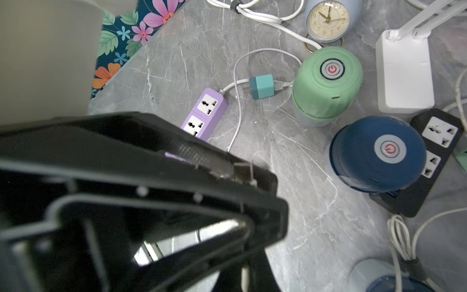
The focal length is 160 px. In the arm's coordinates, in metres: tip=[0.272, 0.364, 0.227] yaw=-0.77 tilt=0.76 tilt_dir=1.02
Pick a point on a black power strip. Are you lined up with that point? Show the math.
Black power strip: at (435, 157)
Spot straight below the gripper: (265, 206)
Offset right in the image ≈ 0.246 m
Offset up in the image ≈ 0.070 m
Image right, in the arm's axes = (cos(yaw), sin(yaw)) = (cos(-0.77), sin(-0.77)) = (0.718, -0.696)
Image up, in the arm's axes = (-sin(yaw), cos(yaw)) = (0.696, 0.718)
Move = offset right × image right + offset up × image up = 0.246 × (0.718, -0.696) + 0.070 × (0.696, 0.718) = (0.225, -0.121) m
Target = tip + move = (0.272, 0.364) + (0.225, -0.121) = (0.497, 0.243) m
Distance to move = √(0.225² + (-0.121)²) = 0.255 m
Lined up (within 0.02 m)? 0.255 ≥ 0.02, so no
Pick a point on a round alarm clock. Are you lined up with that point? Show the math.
Round alarm clock: at (327, 19)
Spot straight below the gripper: (265, 206)
Offset right in the image ≈ 0.117 m
Offset up in the image ≈ 0.283 m
Image right, in the arm's axes = (cos(yaw), sin(yaw)) = (cos(-0.77), sin(-0.77)) = (0.718, -0.696)
Image up, in the arm's axes = (-sin(yaw), cos(yaw)) = (0.696, 0.718)
Move = offset right × image right + offset up × image up = 0.117 × (0.718, -0.696) + 0.283 × (0.696, 0.718) = (0.281, 0.122) m
Target = tip + move = (0.272, 0.364) + (0.281, 0.122) = (0.553, 0.486) m
Distance to move = √(0.281² + 0.122²) = 0.306 m
Lined up (within 0.02 m)? 0.306 ≥ 0.02, so no
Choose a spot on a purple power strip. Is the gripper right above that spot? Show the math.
Purple power strip: at (204, 114)
Spot straight below the gripper: (265, 206)
Offset right in the image ≈ -0.113 m
Offset up in the image ≈ 0.162 m
Image right, in the arm's axes = (cos(yaw), sin(yaw)) = (cos(-0.77), sin(-0.77)) = (0.718, -0.696)
Image up, in the arm's axes = (-sin(yaw), cos(yaw)) = (0.696, 0.718)
Move = offset right × image right + offset up × image up = -0.113 × (0.718, -0.696) + 0.162 × (0.696, 0.718) = (0.032, 0.195) m
Target = tip + move = (0.272, 0.364) + (0.032, 0.195) = (0.304, 0.559) m
Distance to move = √(0.032² + 0.195²) = 0.198 m
Lined up (within 0.02 m)? 0.198 ≥ 0.02, so no
